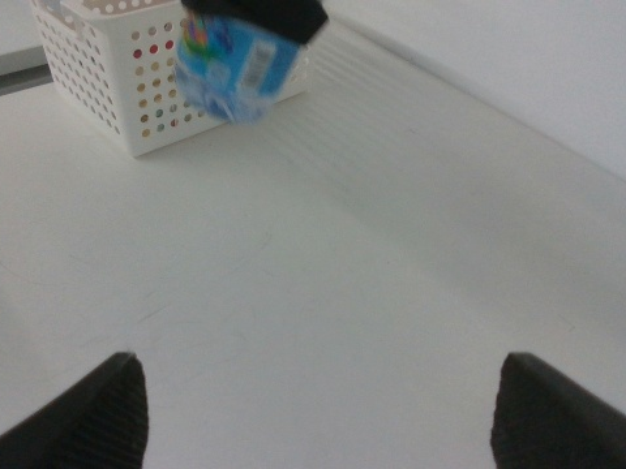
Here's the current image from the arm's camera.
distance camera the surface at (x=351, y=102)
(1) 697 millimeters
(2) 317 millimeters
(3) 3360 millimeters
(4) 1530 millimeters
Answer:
(1) 697 millimeters
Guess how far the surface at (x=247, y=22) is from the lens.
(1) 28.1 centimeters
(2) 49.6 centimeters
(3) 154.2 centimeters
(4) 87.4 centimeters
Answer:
(1) 28.1 centimeters
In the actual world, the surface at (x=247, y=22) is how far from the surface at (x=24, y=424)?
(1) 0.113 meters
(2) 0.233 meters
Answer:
(2) 0.233 meters
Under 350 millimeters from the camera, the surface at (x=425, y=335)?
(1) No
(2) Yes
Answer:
(1) No
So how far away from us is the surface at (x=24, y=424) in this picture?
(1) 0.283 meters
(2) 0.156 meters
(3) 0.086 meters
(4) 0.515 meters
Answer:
(3) 0.086 meters
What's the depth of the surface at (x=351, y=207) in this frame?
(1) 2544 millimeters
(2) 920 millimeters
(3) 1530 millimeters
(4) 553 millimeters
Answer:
(4) 553 millimeters
